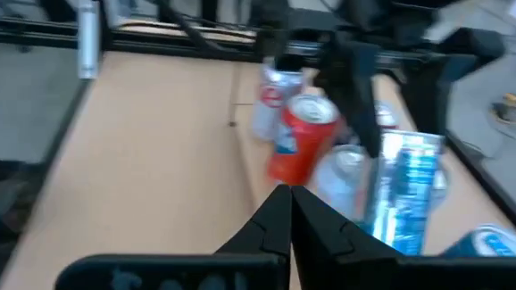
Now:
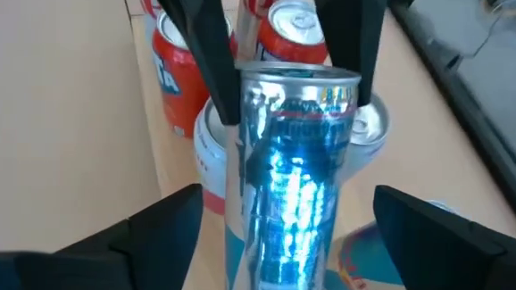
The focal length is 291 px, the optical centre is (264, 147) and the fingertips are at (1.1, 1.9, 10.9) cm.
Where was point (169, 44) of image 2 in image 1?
[297, 119]
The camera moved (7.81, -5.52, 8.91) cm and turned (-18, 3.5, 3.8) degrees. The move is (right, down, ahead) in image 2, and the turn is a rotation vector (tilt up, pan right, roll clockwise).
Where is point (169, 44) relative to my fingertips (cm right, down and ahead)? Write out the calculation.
Match in image 1: (297, 119)
Lens distortion: small
With the camera's turn undone = (297, 119) rotated by (18, -3.5, -3.8) degrees = (276, 19)
Parallax in x = 276 − 169 = 107 px
Pixels from centre = 276 − 264 = 12 px
Depth = (focal length × move right − pixels from centre × move ahead) ÷ parallax = (291 × 7.81 − 12 × 8.91) ÷ 107 = (2272.71 − 106.92) ÷ 107 = 2165.79 ÷ 107 = 20.2 cm
Right of the camera = (x − centre x) × depth ÷ focal length = (169 − 264) × 20.2 ÷ 291 = -6.6 cm
Down from the camera = (y − centre y) × depth ÷ focal length = (44 − 147) × 20.2 ÷ 291 = -7.1 cm
Offset = (right, down, depth) − fingertips = (-6.6, -7.1, 20.2) − (1.1, 1.9, 10.9) = (-7.7, -9.0, 9.3) cm
If I closed now, would that point be between the fingertips? no
